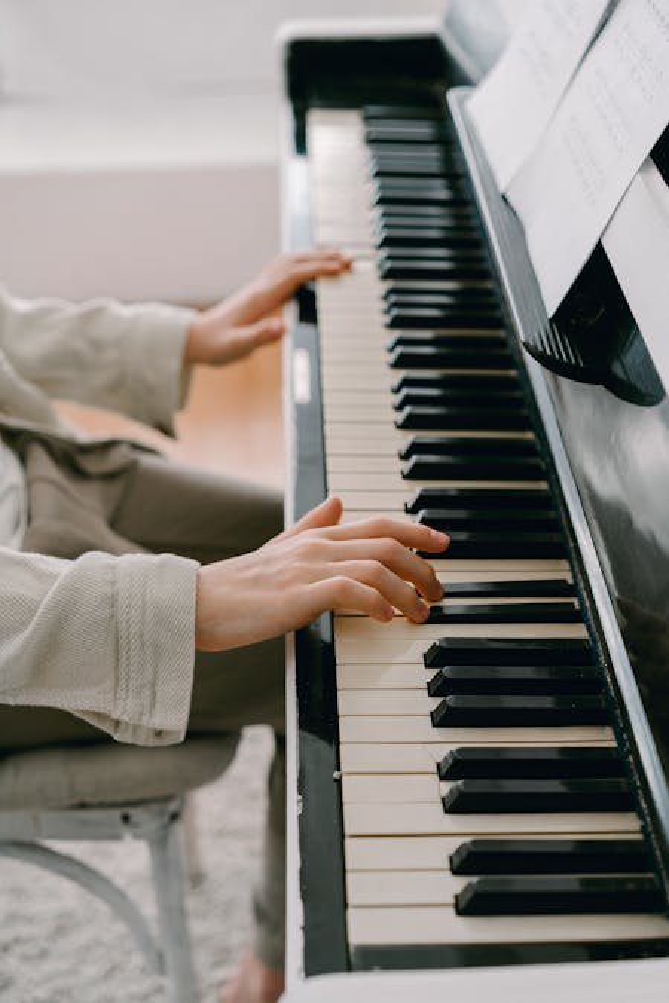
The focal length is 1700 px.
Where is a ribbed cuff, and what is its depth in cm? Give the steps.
Pixel: (155, 647)
Opposite edges: (152, 743), (159, 554)
Apparent span = sqrt((159 - 152)**2 + (743 - 554)**2) = 189 px
Physical span ~ 10.6 cm
Depth = focal length * physical span / apparent span = 1700 * 10.6 / 189 = 95.3 cm
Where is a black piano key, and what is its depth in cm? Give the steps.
Pixel: (559, 895)
Opposite edges: (455, 898), (659, 893)
Apparent span = sqrt((659 - 455)**2 + (898 - 893)**2) = 204 px
Physical span ~ 9.9 cm
Depth = focal length * physical span / apparent span = 1700 * 9.9 / 204 = 82.5 cm
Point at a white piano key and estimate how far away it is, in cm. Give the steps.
Pixel: (474, 822)
Opposite edges: (344, 819), (638, 825)
Apparent span = sqrt((638 - 344)**2 + (825 - 819)**2) = 294 px
Physical span ~ 14.9 cm
Depth = focal length * physical span / apparent span = 1700 * 14.9 / 294 = 86.2 cm
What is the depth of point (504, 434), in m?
1.11
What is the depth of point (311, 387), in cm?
116.5
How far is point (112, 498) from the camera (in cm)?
129.1
